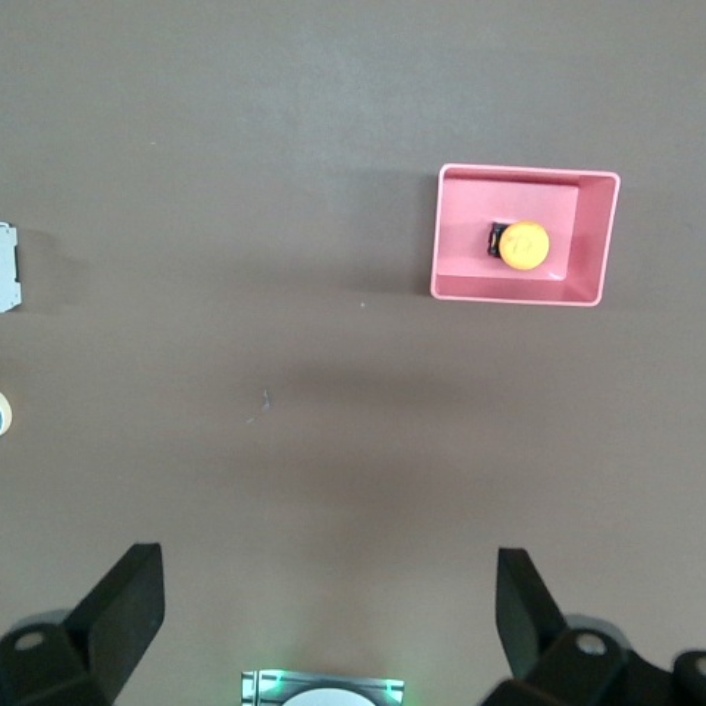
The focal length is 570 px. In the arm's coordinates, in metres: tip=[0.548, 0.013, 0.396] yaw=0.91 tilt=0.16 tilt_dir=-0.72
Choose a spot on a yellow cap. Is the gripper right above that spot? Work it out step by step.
Yellow cap: pixel (524, 241)
Where the gripper would land: (361, 305)
Offset right in the picture ≈ 0.132 m
Offset up in the picture ≈ 0.067 m
Picture right, in the arm's axes = (cos(yaw), sin(yaw)) = (cos(0.91), sin(0.91)) = (0.614, 0.790)
Picture up, in the arm's axes = (-sin(yaw), cos(yaw)) = (-0.790, 0.614)
Move = offset right × picture right + offset up × picture up = 0.132 × (0.614, 0.790) + 0.067 × (-0.790, 0.614) = (0.028, 0.145) m
Goal = tip + move = (0.548, 0.013) + (0.028, 0.145) = (0.576, 0.158) m
Length of the move = √(0.028² + 0.145²) = 0.148 m
Lined up (within 0.02 m)? 0.148 ≥ 0.02, so no
